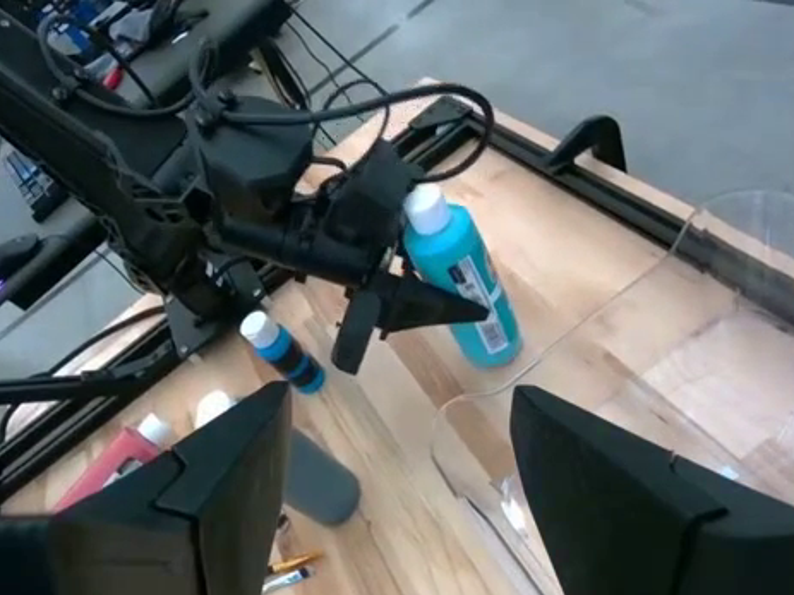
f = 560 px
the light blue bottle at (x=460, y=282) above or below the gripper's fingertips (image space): above
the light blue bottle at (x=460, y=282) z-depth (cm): 39.5
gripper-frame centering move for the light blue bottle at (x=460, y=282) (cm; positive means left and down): (-6.7, 6.3)
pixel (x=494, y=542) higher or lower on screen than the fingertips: lower
